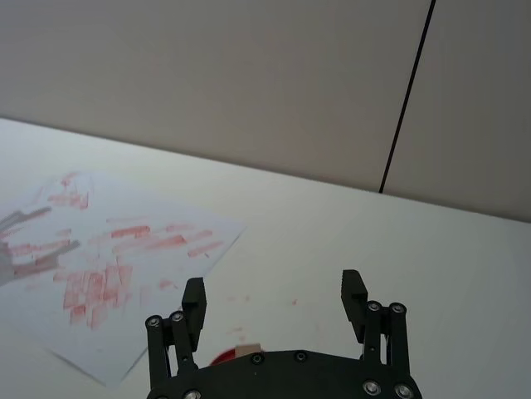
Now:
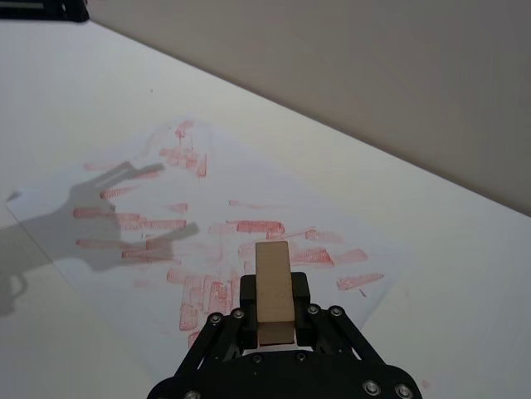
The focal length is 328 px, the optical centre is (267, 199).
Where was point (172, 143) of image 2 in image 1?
[59, 190]
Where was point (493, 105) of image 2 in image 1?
[286, 115]
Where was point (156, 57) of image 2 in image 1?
[44, 133]
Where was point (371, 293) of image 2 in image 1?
[214, 254]
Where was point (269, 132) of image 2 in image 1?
[140, 169]
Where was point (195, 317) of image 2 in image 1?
[76, 298]
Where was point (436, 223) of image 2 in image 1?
[268, 202]
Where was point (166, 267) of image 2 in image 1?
[52, 273]
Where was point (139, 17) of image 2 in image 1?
[25, 105]
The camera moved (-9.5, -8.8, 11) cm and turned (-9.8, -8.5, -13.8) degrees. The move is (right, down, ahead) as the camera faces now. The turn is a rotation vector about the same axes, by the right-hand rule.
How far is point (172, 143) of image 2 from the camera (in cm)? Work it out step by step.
Match in image 1: (59, 190)
Lens distortion: small
With the camera's turn undone = (59, 190) rotated by (9.8, 8.5, 13.8) degrees = (130, 94)
Parallax in y = 94 − 143 = -49 px
Pixels from centre = 94 − 199 = -105 px
Depth = (focal length × move down − pixels from centre × move ahead) / parallax = (328 × (-8.8) − (-105) × 11) / (-49) = (-2886.4 − (-1155)) / (-49) = -1731.4 / (-49) = 35.3 cm
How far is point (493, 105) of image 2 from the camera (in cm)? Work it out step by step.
Match in image 1: (286, 115)
Lens distortion: small
With the camera's turn undone = (286, 115) rotated by (9.8, 8.5, 13.8) degrees = (367, 63)
Parallax in x = 367 − 493 = -126 px
Pixels from centre = 367 − 267 = 100 px
Depth = (focal length × move right − pixels from centre × move ahead) / parallax = (328 × (-9.5) − 100 × 11) / (-126) = (-3116 − 1100) / (-126) = -4216 / (-126) = 33.5 cm
